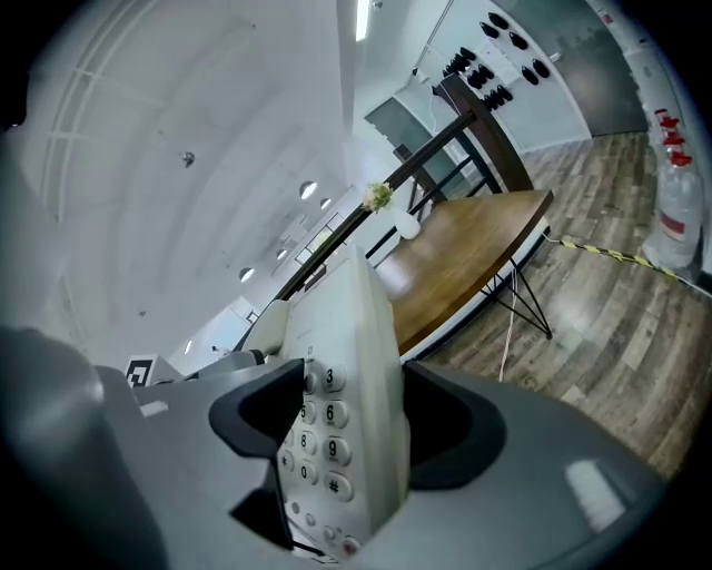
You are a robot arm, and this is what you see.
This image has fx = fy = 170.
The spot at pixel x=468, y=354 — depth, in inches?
42.5 in

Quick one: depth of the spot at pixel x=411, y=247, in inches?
35.3 in

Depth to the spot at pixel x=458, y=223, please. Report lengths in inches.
26.1 in

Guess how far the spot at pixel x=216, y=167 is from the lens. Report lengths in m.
2.513 m

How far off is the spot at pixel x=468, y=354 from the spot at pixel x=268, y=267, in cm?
604.0 cm

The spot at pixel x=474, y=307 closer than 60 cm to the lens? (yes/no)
no

